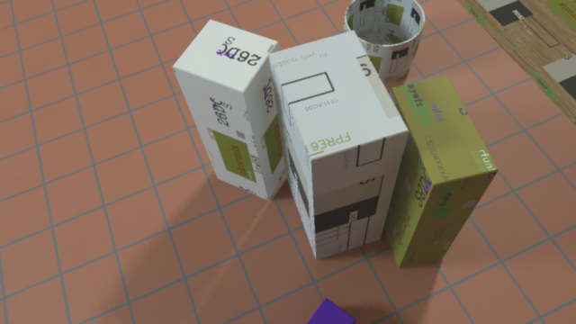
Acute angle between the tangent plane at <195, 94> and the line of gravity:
0°
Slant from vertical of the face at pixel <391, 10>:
2°
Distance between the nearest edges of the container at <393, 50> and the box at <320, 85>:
0.112 m
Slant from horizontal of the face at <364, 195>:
90°
